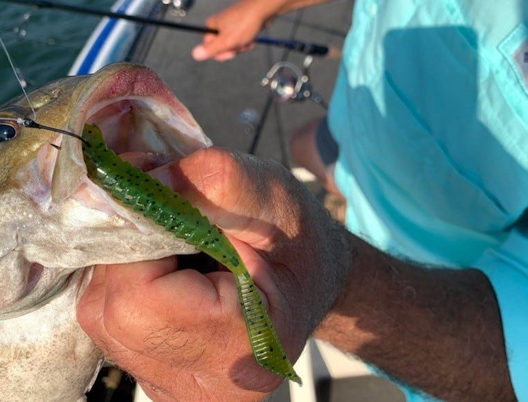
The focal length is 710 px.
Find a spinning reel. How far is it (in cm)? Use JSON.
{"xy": [291, 82], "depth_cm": 83.0}
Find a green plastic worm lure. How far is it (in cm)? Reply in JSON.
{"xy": [190, 232], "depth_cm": 26.0}
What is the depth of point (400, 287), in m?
0.38
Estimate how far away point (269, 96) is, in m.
0.85
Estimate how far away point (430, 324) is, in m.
0.38
